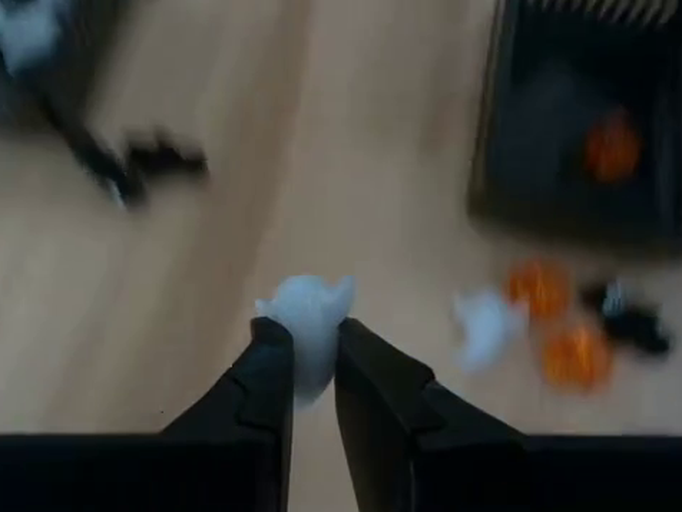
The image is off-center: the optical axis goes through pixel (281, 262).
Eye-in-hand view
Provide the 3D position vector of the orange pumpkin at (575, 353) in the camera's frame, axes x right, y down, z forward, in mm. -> (111, 34, 174)
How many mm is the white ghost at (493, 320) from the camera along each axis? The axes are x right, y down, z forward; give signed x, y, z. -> (80, 22, 175)
